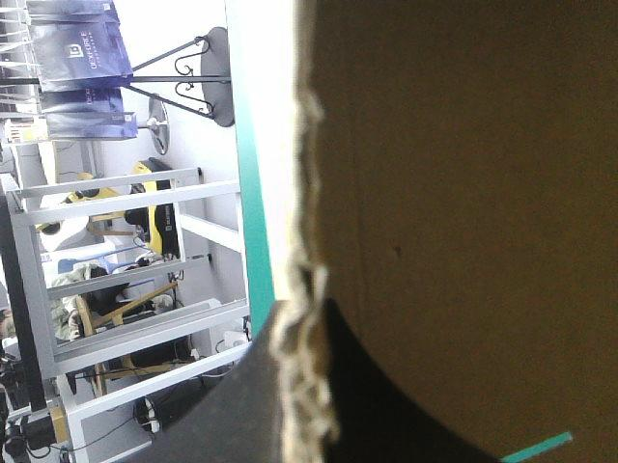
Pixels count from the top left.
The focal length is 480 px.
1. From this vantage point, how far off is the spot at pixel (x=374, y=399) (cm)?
~7.4 centimeters
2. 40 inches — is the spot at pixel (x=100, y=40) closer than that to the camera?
no
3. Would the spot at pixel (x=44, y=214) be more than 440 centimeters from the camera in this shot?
no
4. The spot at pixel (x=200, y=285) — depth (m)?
~3.123 meters
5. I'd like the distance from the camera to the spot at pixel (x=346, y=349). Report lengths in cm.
~9.1 centimeters
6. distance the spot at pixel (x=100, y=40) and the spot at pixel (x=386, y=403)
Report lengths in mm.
~2858 millimeters
